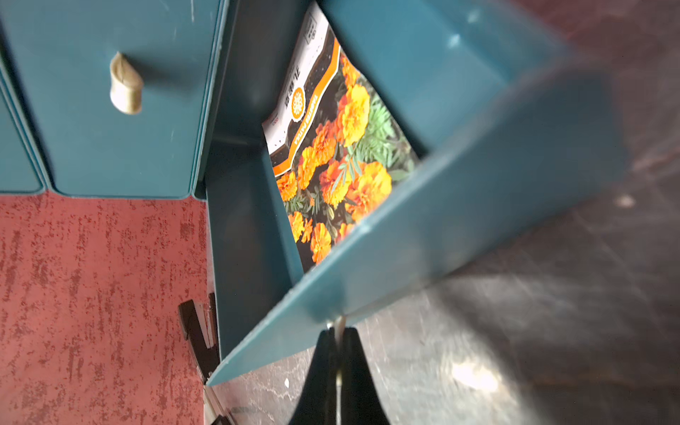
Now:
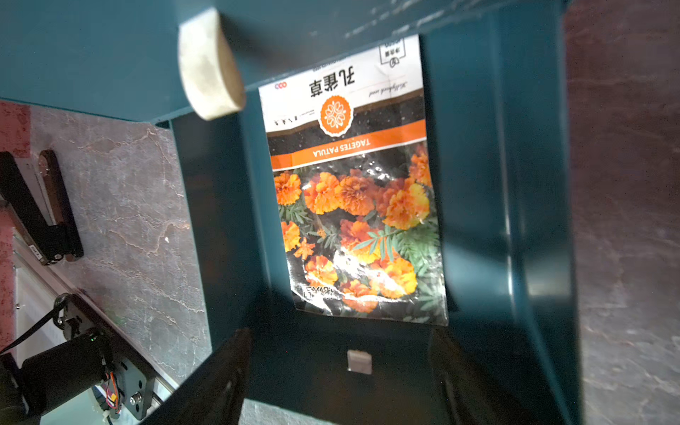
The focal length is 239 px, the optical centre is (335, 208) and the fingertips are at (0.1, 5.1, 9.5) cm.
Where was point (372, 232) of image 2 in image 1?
[341, 164]
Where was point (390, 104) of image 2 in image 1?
[319, 58]
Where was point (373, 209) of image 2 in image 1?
[336, 143]
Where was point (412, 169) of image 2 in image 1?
[346, 81]
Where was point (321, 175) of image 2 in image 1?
[303, 154]
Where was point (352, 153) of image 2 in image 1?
[312, 115]
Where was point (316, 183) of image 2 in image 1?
[302, 164]
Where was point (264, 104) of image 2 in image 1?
[267, 142]
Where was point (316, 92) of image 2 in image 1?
[288, 103]
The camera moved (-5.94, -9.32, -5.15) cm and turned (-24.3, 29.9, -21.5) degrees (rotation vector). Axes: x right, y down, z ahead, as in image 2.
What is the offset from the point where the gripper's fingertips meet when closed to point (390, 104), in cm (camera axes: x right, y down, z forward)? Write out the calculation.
Same point in image 1: (319, 58)
Lens distortion: small
With the camera's turn undone = (319, 58) rotated by (24.3, -29.9, 21.5) degrees = (263, -224)
Disparity in y = -224 − 104 = -328 px
Pixels from centre = -224 − 208 = -432 px
Depth = (focal length × move down − pixels from centre × move ahead) / disparity = (239 × (-9.32) − (-432) × (-5.15)) / (-328) = (-2227.48 − 2224.8) / (-328) = -4452.28 / (-328) = 13.6 cm
Right of the camera ≈ 3.1 cm
Down from the camera ≈ -5.6 cm
Offset = (right, down, depth) − fingertips = (3.1, -5.6, 13.6) − (0.1, 5.1, 9.5) = (3.0, -10.7, 4.1) cm
Between the fingers? no
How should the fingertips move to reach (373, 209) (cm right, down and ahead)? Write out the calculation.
Same point in image 1: (336, 143)
Lens distortion: small
With the camera's turn undone = (336, 143) rotated by (24.3, -29.9, 21.5) degrees = (243, -30)
Disparity in y = -30 − 209 = -239 px
Pixels from centre = -30 − 208 = -238 px
Depth = (focal length × move down − pixels from centre × move ahead) / disparity = (239 × (-9.32) − (-238) × (-5.15)) / (-239) = (-2227.48 − 1225.7) / (-239) = -3453.18 / (-239) = 14.4 cm
Right of the camera = (x − centre x) × depth / focal length = (373 − 335) × 14.4 / 239 = 2.3 cm
Down from the camera = (y − centre y) × depth / focal length = (209 − 208) × 14.4 / 239 = 0.1 cm
Offset = (right, down, depth) − fingertips = (2.3, 0.1, 14.4) − (0.1, 5.1, 9.5) = (2.2, -5.0, 4.9) cm
Between the fingers? no
